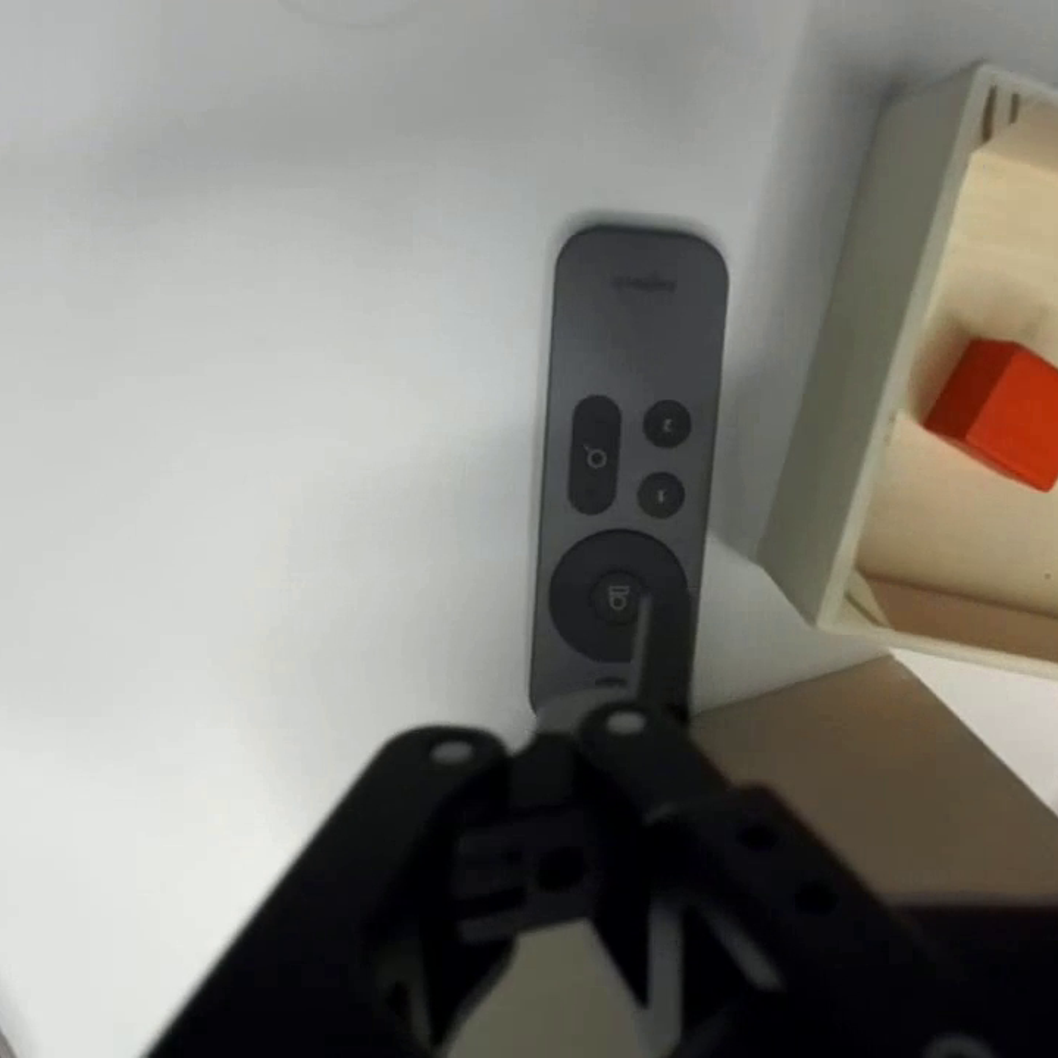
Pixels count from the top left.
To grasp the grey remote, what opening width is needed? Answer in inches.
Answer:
1.8
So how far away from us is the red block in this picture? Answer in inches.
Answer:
11.2
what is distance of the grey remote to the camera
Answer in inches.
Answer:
11.3
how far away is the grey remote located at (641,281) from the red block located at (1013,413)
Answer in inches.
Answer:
4.1
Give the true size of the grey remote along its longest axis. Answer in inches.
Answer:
5.0
